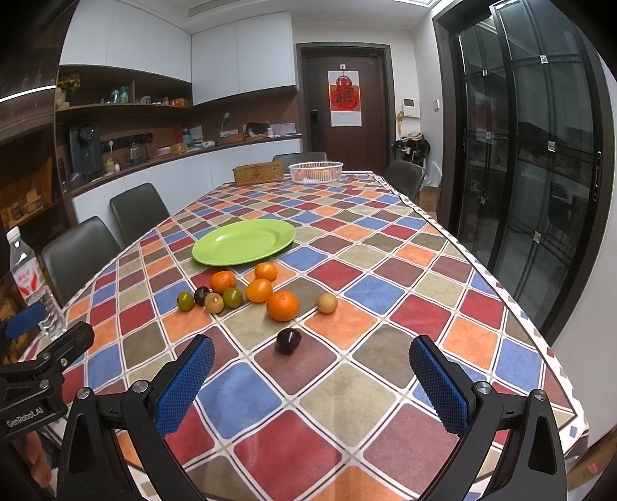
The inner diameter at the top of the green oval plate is 19.1 centimeters.
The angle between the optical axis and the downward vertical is 63 degrees.
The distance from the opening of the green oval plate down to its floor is 1.5 centimeters.
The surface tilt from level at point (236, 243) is 2 degrees.
